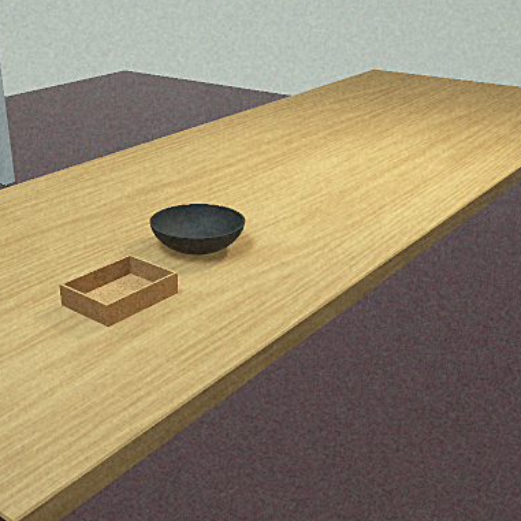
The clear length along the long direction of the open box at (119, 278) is 10.0 centimeters.
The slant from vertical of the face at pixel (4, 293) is 90°.
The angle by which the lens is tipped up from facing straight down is 66°.
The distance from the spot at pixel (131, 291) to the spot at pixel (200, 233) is 18.5 centimeters.
